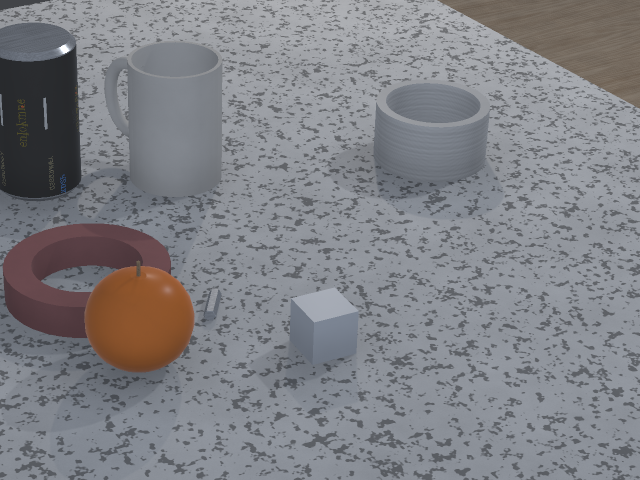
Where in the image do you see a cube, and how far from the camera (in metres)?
(323,325), 1.076 metres

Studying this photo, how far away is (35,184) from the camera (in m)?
1.257

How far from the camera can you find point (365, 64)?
1.518m

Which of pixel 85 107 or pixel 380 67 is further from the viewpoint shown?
pixel 380 67

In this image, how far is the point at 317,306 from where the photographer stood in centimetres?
108.8

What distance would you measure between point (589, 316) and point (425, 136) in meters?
0.225

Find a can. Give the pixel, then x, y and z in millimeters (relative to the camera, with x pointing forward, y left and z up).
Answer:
(38, 112), at (1228, 207, 94)

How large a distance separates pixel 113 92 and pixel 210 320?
27.0 cm

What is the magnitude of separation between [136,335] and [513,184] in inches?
15.94

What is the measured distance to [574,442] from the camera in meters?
1.023

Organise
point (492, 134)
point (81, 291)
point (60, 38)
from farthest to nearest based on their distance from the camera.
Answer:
point (492, 134)
point (60, 38)
point (81, 291)

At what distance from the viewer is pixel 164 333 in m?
1.039

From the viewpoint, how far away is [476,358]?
1.100 m

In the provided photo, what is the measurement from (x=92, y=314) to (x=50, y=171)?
0.783 feet

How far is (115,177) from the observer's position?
130.7cm

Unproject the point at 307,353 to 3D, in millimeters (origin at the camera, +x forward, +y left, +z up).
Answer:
(1090, 8, -74)

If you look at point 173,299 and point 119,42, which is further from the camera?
point 119,42

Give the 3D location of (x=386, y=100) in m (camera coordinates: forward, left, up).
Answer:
(1.343, -0.054, 0.112)

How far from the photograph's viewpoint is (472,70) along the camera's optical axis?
1.514 metres
